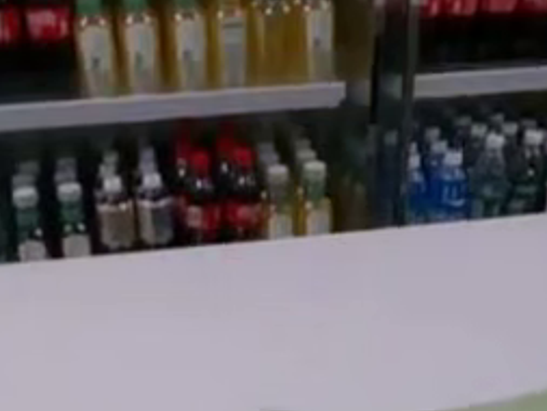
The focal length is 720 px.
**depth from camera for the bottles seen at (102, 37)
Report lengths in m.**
1.13 m

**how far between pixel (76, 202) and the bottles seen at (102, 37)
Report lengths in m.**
0.27 m

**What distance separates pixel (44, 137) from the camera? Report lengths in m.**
1.37 m

